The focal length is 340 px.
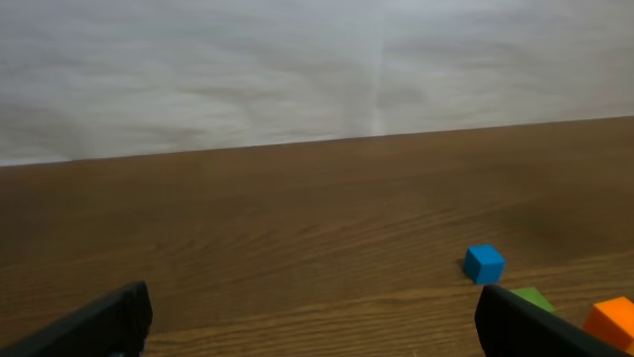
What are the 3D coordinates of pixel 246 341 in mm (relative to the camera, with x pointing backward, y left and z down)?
(-281, 59, 137)

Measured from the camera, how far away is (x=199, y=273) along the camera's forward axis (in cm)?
35.0

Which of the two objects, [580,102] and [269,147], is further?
[580,102]

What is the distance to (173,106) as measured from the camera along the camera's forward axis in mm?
576

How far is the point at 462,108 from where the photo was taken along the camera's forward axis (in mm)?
699

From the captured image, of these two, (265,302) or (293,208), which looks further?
(293,208)

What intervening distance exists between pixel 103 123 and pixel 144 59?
13.5 cm

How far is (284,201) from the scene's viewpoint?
1.553ft

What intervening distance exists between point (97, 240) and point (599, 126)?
965mm

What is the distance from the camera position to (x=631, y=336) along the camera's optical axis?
0.752ft

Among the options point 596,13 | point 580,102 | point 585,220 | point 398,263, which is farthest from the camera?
point 580,102

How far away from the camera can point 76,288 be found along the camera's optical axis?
32.9 centimetres

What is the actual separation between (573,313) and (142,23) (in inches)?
25.29

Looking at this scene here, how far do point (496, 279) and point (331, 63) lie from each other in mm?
427

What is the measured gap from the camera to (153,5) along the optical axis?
49.7 centimetres

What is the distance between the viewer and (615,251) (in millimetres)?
386

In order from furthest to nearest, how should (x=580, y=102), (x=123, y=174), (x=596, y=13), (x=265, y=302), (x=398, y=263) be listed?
(x=580, y=102) > (x=596, y=13) > (x=123, y=174) > (x=398, y=263) > (x=265, y=302)

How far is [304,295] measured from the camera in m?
0.326

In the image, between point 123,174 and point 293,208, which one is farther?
point 123,174

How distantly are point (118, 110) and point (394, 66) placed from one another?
48.9 cm

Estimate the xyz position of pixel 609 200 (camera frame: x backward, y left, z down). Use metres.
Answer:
(-0.482, -0.411, 0.031)

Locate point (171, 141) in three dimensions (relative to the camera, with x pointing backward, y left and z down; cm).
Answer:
(-60.8, 26.5, -6.6)

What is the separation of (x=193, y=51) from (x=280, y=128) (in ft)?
0.649
